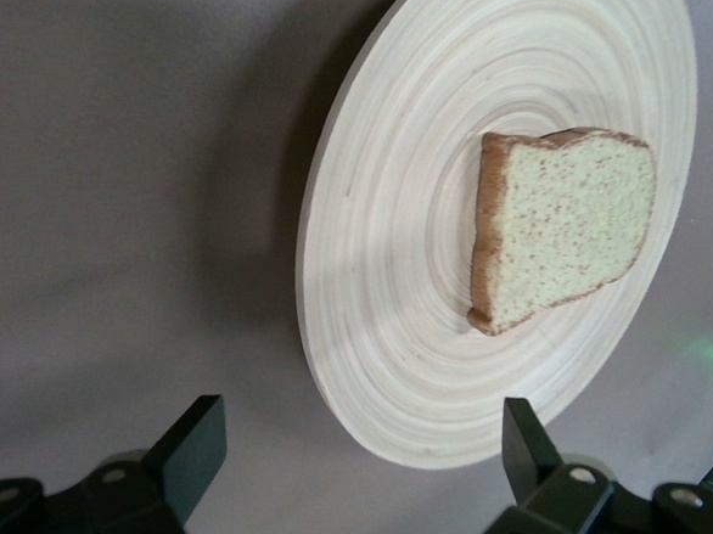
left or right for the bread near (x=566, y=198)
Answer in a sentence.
To grasp the bread near (x=566, y=198), the jaws have to slide right.

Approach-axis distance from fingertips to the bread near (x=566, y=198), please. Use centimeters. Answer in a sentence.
Depth-wise, along the approach, the bread near (x=566, y=198) lies in front of the fingers by 12.4 cm.

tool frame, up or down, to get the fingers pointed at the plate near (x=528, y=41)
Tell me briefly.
It's up.

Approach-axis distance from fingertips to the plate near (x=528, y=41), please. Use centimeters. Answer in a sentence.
Along where the gripper points, the separation between its tips and the plate near (x=528, y=41) is 8.9 cm.

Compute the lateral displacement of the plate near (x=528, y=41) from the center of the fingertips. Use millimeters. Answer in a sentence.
Measured left/right from the fingertips, the plate near (x=528, y=41) sits 79 mm right.

